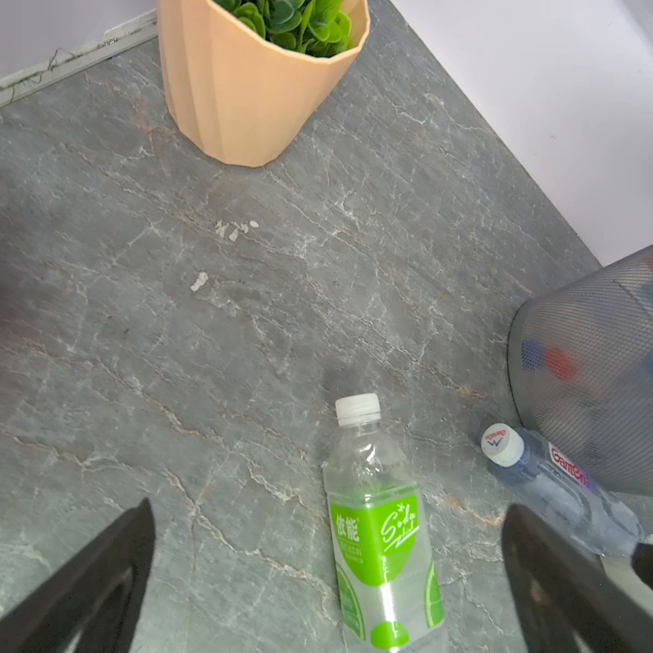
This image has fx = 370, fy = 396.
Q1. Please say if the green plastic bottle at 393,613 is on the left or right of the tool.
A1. right

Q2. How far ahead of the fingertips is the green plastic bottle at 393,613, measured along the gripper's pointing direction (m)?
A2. 0.062 metres

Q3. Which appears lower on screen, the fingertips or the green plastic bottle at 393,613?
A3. the green plastic bottle at 393,613

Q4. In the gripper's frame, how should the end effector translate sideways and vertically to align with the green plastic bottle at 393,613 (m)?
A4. 0.046 metres to the right and 0.158 metres down

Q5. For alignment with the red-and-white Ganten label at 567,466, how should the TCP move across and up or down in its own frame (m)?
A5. 0.225 metres to the right and 0.166 metres down

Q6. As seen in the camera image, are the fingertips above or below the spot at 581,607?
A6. above

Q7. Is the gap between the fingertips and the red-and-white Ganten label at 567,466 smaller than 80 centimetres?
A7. yep

